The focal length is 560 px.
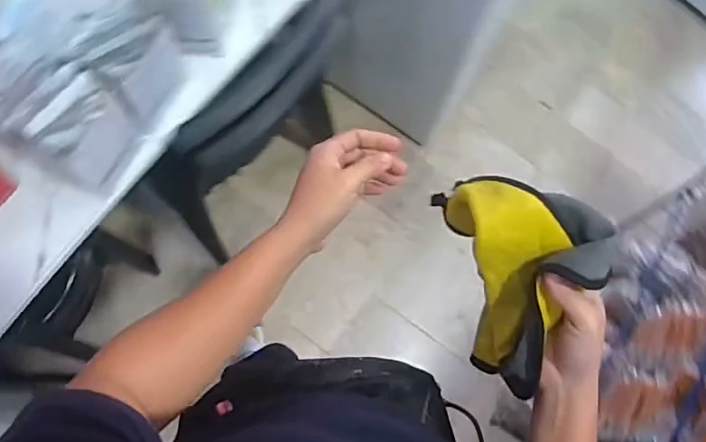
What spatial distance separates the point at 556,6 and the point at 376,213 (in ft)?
3.40

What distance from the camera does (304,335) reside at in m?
1.46

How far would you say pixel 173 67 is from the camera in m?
0.75

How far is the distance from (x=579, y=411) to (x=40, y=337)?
3.250ft

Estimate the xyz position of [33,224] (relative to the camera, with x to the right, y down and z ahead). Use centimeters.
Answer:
(-48.0, 1.6, 74.4)

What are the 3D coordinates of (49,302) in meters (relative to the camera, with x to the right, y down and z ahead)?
(-0.577, 0.172, 0.957)

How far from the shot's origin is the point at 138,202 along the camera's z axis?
1.32 metres

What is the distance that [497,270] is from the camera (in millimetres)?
411

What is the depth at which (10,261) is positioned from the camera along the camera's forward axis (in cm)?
72.9

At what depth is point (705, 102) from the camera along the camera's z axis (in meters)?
1.78

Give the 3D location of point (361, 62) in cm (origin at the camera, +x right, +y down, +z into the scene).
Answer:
(2.6, -38.2, 132.1)

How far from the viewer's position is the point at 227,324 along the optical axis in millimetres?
454

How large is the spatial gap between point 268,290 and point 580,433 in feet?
0.97

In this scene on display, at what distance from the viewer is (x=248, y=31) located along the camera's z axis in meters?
0.85

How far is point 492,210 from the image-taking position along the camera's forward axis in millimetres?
397
